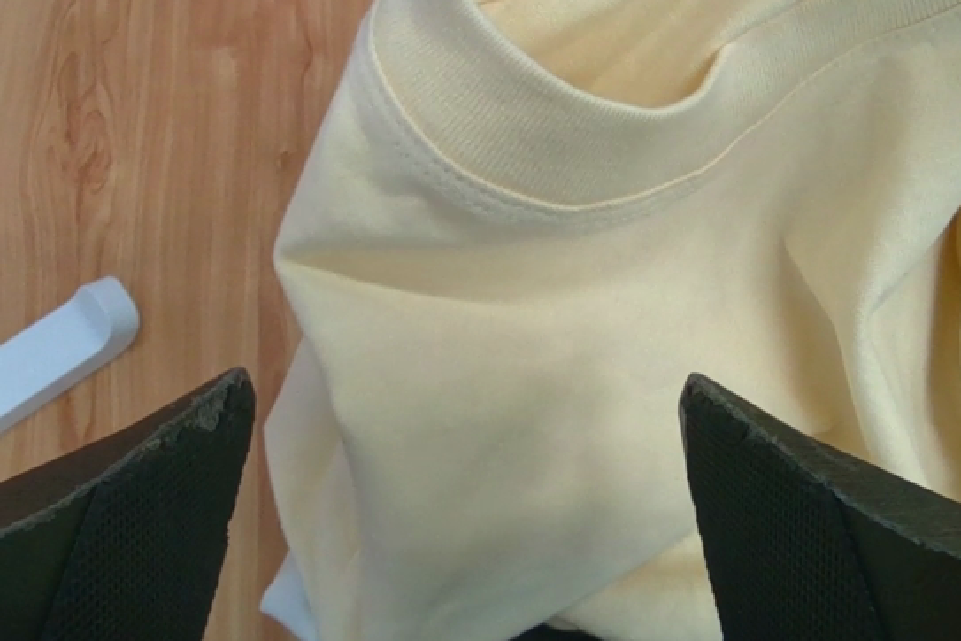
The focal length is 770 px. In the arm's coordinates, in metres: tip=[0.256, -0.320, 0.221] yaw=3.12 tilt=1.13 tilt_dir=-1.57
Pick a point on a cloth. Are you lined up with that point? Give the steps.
Cloth: pixel (588, 243)
Where the gripper would land if it went straight down: (469, 400)
Gap right in the image ≈ 0.025 m
Gap up in the image ≈ 0.032 m
Image right, in the arm's axes = (cos(yaw), sin(yaw)) = (cos(3.12), sin(3.12)) = (-1.000, 0.022)
Image up, in the arm's axes = (-sin(yaw), cos(yaw)) = (-0.022, -1.000)
Move = gap right × image right + gap up × image up = 0.025 × (-1.000, 0.022) + 0.032 × (-0.022, -1.000) = (-0.026, -0.031) m
New position = tip + move = (0.256, -0.320) + (-0.026, -0.031) = (0.230, -0.351) m
Distance to move = √((-0.026)² + (-0.031)²) = 0.040 m
Lined up (within 0.02 m)? 0.040 ≥ 0.02, so no
